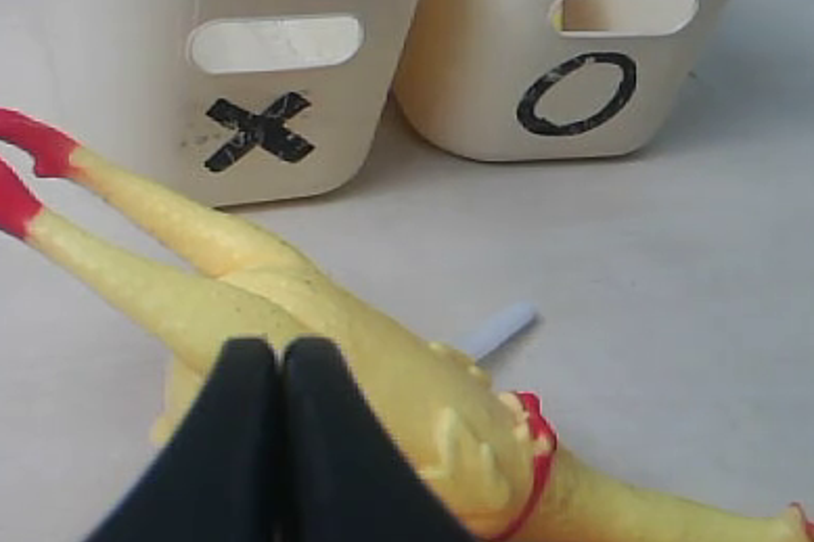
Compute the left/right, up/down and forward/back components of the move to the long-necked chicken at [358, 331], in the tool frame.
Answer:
0.026 m right, then 0.101 m down, then 0.182 m forward
